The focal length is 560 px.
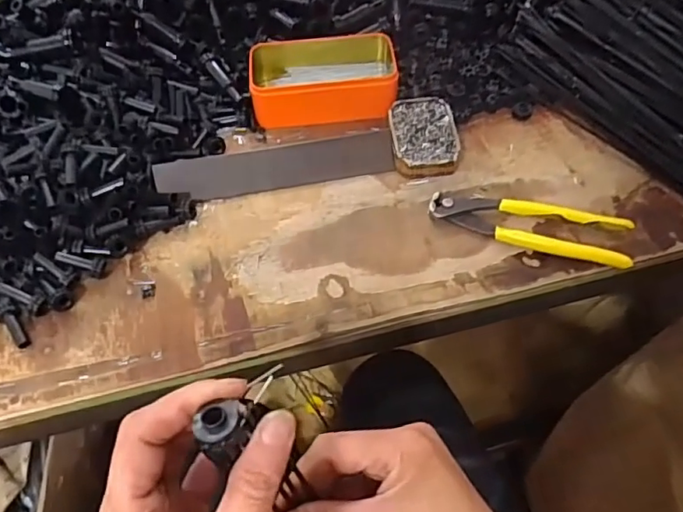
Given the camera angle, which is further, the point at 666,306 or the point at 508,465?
the point at 508,465

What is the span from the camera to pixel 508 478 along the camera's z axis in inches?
41.13

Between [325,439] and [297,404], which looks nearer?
[325,439]

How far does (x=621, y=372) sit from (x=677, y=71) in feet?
1.161

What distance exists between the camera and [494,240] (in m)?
0.474

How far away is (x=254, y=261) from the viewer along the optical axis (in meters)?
0.475

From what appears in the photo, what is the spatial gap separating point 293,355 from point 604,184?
314 millimetres

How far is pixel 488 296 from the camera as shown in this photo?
450 mm

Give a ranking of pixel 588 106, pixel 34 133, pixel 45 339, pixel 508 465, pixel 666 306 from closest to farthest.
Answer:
1. pixel 45 339
2. pixel 34 133
3. pixel 588 106
4. pixel 666 306
5. pixel 508 465

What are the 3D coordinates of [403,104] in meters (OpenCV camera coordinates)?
(0.060, -0.148, 0.547)

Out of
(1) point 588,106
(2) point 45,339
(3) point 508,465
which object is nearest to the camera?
(2) point 45,339

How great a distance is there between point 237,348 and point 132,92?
0.269m

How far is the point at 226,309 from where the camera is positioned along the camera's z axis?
448 millimetres

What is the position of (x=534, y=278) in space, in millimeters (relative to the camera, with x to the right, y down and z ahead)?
(157, 19, 455)

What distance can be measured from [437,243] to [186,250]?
0.216 meters

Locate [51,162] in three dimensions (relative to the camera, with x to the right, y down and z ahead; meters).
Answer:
(-0.246, -0.080, 0.474)

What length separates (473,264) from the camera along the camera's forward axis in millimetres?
465

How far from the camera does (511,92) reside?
54.9 centimetres

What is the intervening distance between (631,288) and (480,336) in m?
0.260

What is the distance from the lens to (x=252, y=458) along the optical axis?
22.7 cm

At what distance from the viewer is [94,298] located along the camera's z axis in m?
0.458

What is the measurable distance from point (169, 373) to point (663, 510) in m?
0.570

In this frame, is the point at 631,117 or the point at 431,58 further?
the point at 431,58
